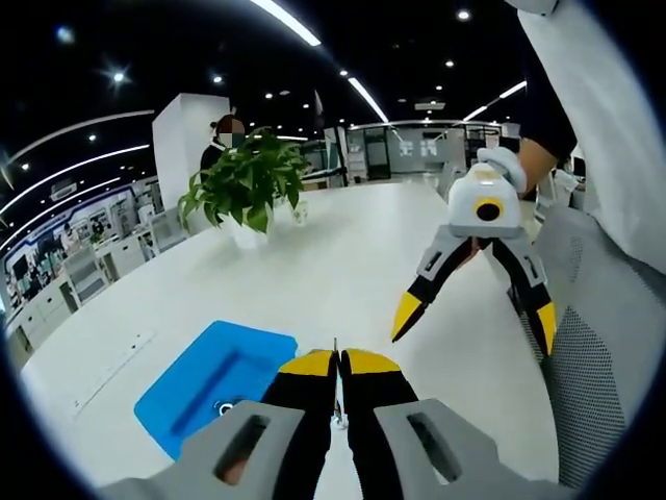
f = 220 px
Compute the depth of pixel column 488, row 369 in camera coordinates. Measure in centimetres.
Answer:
The camera is 16.6 centimetres from pixel column 488, row 369.
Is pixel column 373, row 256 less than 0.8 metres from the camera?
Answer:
yep
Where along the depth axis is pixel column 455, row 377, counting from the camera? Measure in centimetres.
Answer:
Maybe 17.3 centimetres.
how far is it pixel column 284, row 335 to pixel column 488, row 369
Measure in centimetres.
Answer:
About 21.9 centimetres apart.
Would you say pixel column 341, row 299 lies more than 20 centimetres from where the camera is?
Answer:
yep
